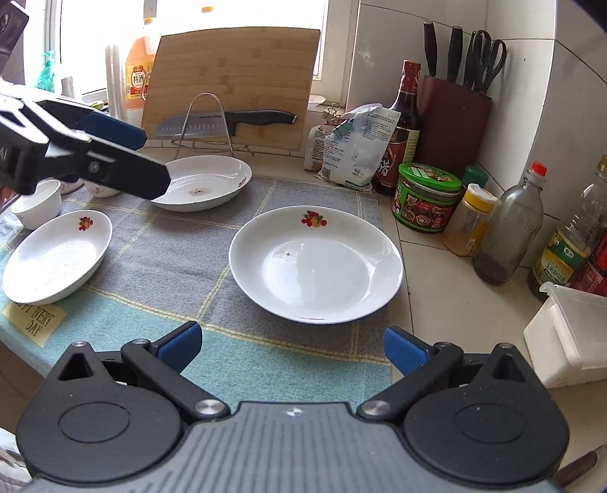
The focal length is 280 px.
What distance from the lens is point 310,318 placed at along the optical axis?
9.56 inches

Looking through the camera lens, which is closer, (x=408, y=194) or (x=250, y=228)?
(x=250, y=228)

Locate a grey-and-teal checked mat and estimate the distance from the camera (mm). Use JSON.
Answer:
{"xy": [171, 266], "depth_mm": 294}

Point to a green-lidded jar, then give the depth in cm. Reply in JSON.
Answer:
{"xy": [425, 197], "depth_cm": 35.1}

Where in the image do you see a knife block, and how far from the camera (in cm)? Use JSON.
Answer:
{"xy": [452, 121], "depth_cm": 36.1}

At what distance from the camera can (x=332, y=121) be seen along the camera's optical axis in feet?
1.550

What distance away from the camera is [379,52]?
1.306ft

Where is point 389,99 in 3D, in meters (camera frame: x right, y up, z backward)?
(0.181, 0.297, -0.449)

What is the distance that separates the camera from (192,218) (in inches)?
14.44

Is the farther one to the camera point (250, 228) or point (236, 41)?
point (236, 41)

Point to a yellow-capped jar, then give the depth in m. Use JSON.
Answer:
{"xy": [469, 220], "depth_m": 0.323}

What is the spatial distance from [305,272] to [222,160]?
0.278 m

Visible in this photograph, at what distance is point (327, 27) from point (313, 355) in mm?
619

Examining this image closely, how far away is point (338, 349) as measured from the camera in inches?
9.22

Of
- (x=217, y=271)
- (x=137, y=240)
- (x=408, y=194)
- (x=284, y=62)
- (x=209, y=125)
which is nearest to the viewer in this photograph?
(x=217, y=271)

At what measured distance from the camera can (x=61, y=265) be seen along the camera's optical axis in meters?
0.268

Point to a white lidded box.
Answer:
[569, 334]

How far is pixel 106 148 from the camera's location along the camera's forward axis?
0.088m

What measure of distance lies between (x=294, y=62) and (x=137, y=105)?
0.396 m

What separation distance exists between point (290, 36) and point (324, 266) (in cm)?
41.3

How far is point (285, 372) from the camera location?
214mm

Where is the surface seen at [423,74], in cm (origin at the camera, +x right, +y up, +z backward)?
(24.0, 34.0, -40.1)
